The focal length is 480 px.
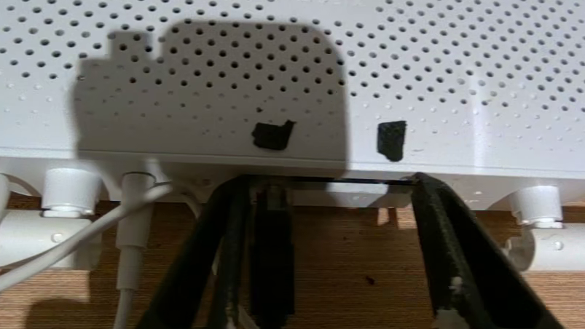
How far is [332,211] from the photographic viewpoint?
150 millimetres

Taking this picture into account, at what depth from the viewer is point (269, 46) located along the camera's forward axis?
12.4 centimetres

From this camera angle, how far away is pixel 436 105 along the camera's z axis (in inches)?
4.98

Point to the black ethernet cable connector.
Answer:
(270,257)

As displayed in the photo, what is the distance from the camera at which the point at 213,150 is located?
4.48 inches

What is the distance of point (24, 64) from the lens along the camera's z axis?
0.113 metres

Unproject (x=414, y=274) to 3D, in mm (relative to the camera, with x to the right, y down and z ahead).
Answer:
(39, 35, 147)

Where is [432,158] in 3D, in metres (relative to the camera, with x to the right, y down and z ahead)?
(0.036, -0.001, 0.123)

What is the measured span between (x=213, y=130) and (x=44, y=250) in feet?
0.157

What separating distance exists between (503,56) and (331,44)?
0.050 meters

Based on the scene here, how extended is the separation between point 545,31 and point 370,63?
55 millimetres

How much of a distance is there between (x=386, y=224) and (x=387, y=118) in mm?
42

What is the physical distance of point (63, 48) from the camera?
0.116 m

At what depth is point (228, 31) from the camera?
0.406ft

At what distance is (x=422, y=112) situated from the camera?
125 mm
